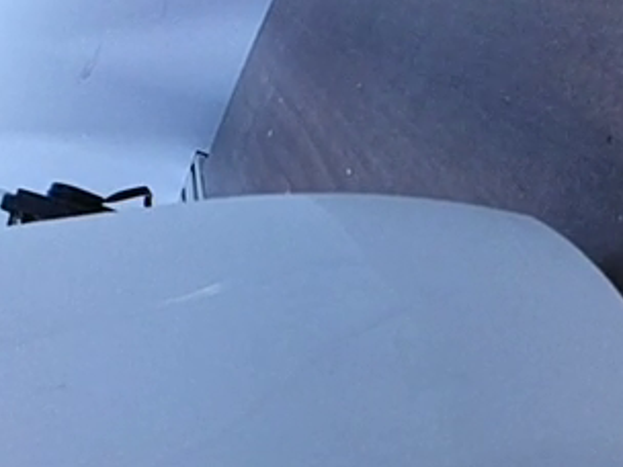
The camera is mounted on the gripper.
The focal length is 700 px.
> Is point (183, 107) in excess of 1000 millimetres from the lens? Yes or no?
No.
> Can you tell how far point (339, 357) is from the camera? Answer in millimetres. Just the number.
94
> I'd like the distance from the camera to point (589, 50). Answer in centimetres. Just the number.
17.0
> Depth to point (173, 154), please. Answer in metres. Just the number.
0.725
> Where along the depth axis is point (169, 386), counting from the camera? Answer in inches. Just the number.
3.6
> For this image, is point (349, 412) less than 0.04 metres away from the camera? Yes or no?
No.
